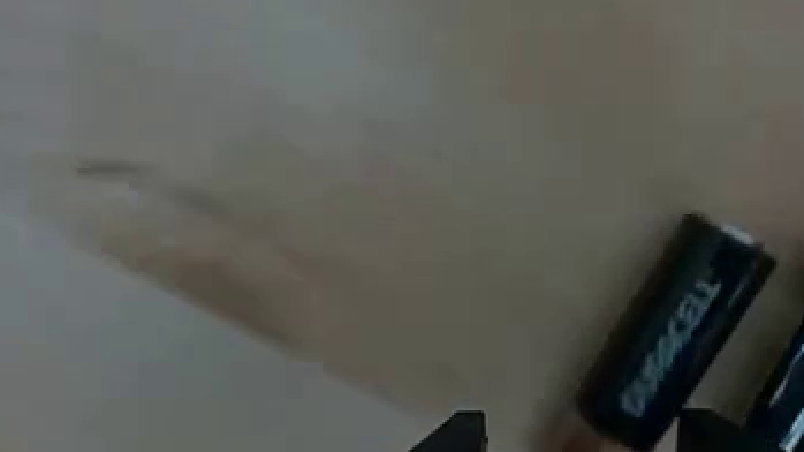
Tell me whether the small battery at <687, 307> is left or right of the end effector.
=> The small battery at <687, 307>? right.
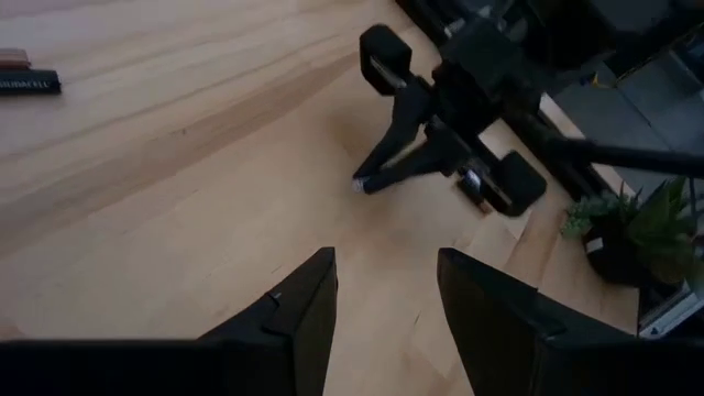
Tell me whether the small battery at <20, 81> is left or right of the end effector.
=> The small battery at <20, 81>? left.
